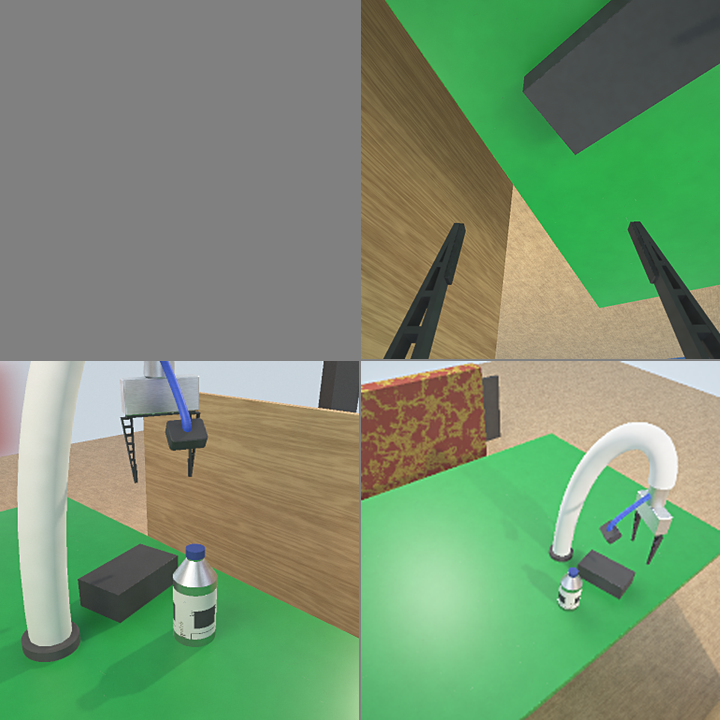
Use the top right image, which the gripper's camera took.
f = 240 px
[INFO] the box near x=628, y=64 or the spot at pixel x=462, y=95 farther away: spot at pixel x=462, y=95
[INFO] 3D dist the box near x=628, y=64 to the spot at pixel x=683, y=150 (millimetres): 188
[INFO] the spot at pixel x=683, y=150 depth value (millimetres): 353
[INFO] nearest pick (the spot at pixel x=487, y=179, the spot at pixel x=483, y=327): spot at pixel x=483, y=327
[INFO] distance from camera to the spot at pixel x=376, y=7 (millimetres): 732
[INFO] more remote of the spot at pixel x=705, y=116 and the spot at pixel x=689, y=30: spot at pixel x=705, y=116
